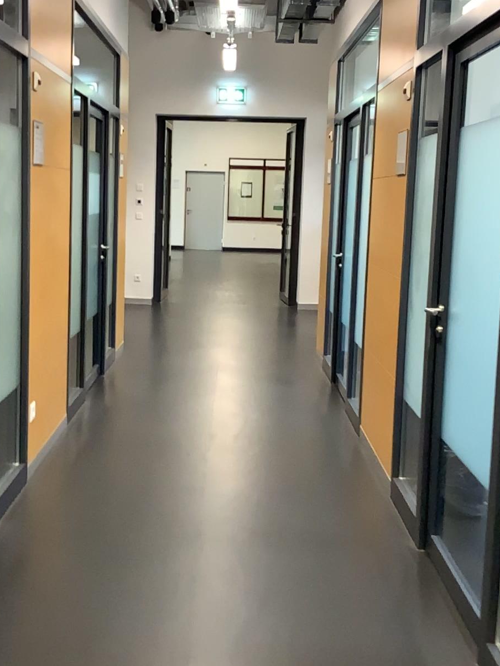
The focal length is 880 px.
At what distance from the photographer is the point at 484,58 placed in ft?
10.0

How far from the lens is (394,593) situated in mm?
3346

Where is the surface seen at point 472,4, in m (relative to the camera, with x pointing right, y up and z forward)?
(0.79, 1.16, 3.11)

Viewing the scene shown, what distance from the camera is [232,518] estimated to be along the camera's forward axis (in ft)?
13.2

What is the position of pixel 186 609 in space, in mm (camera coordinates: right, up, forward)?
(-223, -964, 3135)

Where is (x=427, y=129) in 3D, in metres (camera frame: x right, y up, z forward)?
(0.76, 0.88, 3.81)

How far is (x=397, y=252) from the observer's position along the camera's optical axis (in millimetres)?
4336

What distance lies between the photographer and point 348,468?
4788 mm

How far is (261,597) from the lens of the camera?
326 centimetres

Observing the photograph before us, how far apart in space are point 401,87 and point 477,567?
2.33 meters

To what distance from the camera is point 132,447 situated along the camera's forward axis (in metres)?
4.96

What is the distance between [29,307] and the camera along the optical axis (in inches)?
171

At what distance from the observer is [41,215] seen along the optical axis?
4.37 meters
